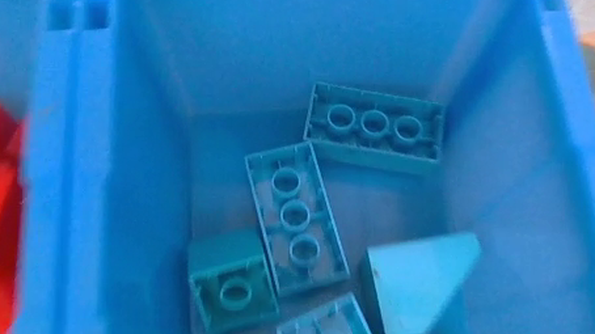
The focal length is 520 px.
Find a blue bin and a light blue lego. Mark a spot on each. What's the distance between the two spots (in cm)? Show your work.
Blue bin: pixel (219, 16), depth ≈ 19.0 cm
Light blue lego: pixel (303, 248), depth ≈ 22.8 cm
Difference in the image plane ≈ 9.4 cm
Depth difference = 22.8 - 19.0 = 3.8 cm
Straight-line distance = √(difference in the image plane² + depth difference²) = √(9.4² + 3.8²) = 10.1 cm
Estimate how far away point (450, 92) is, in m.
0.235
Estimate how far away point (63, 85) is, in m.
0.144
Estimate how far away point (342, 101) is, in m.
0.245
